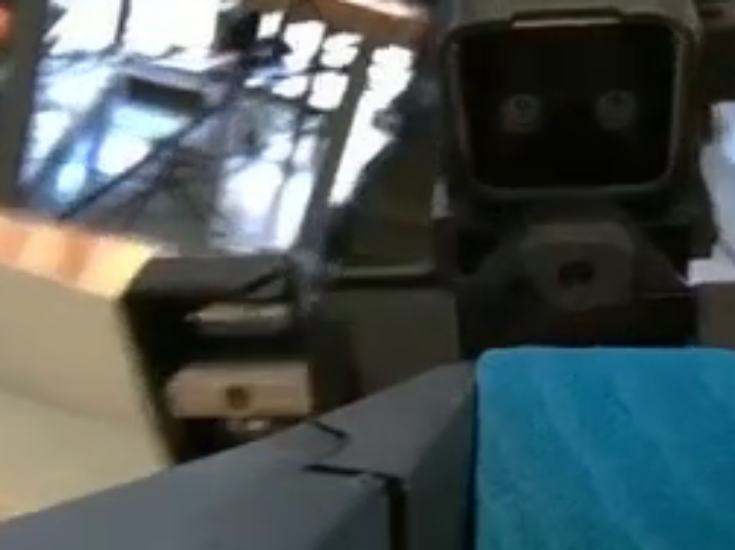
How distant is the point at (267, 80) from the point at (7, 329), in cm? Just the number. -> 264.9
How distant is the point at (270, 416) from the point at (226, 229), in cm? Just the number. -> 237.0
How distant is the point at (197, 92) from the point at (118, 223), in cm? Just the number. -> 65.1
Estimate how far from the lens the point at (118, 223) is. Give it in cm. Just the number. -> 239.8
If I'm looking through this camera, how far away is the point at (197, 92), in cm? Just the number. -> 288.9
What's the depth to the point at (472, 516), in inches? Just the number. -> 3.6
